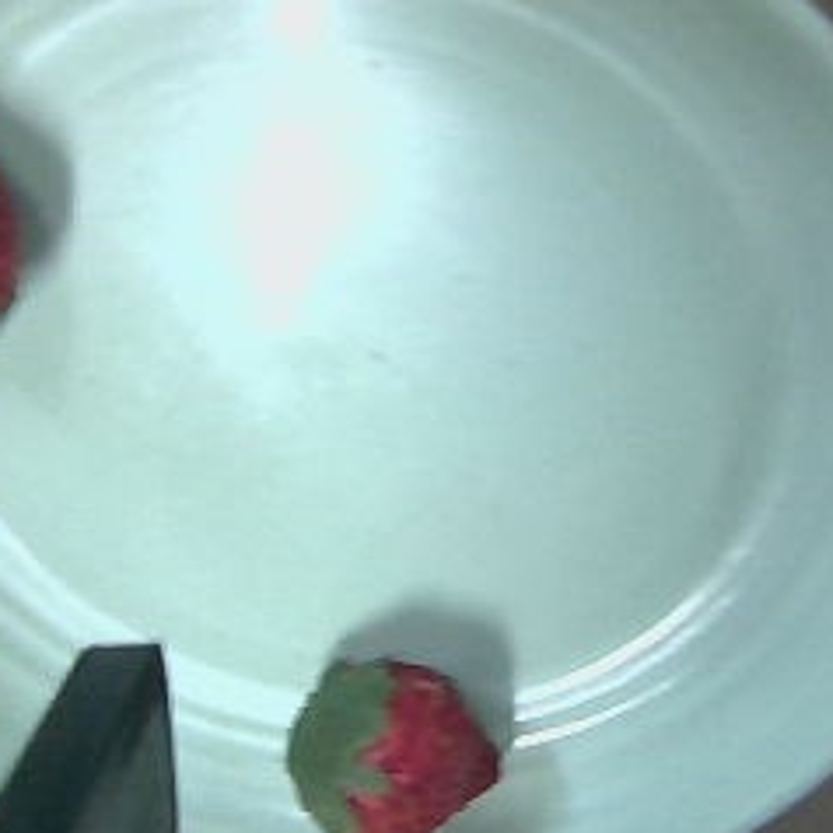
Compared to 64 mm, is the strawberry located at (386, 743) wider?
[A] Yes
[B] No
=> B
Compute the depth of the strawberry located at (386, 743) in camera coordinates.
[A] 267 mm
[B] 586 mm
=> A
